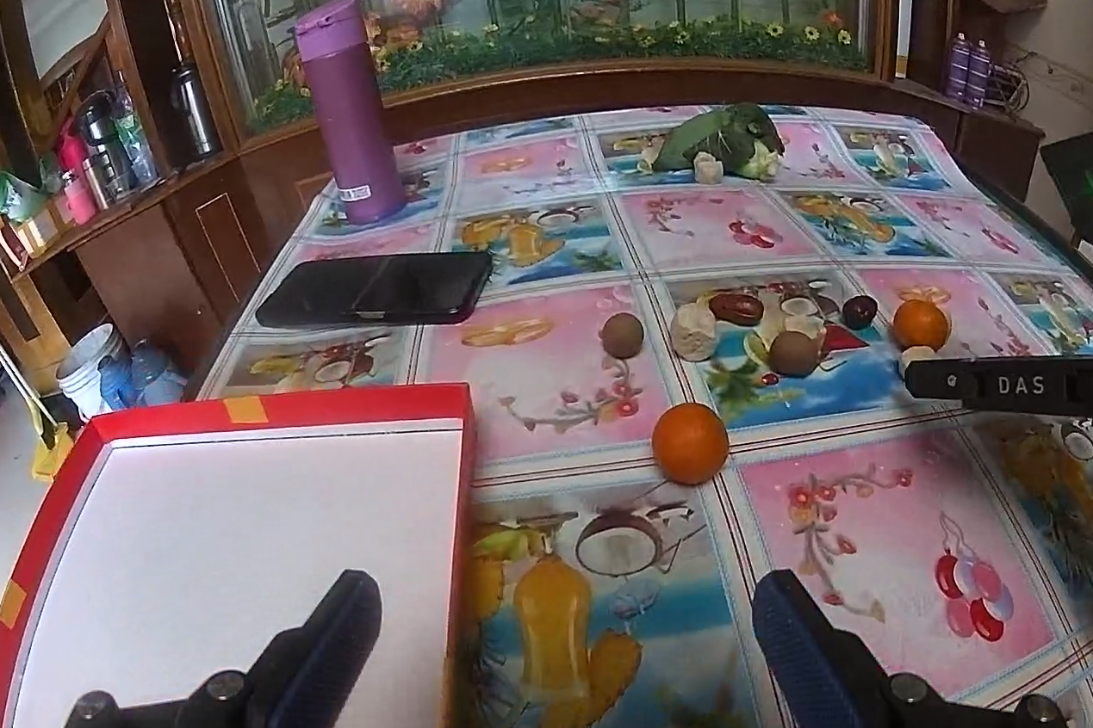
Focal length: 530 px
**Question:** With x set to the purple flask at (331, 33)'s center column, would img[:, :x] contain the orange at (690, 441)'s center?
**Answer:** no

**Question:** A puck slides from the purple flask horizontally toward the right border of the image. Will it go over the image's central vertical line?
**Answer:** yes

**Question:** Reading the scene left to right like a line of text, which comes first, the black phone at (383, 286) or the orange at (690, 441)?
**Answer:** the black phone

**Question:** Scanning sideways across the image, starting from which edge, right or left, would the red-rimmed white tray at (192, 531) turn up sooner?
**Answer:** left

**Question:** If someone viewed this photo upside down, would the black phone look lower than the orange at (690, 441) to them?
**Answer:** yes

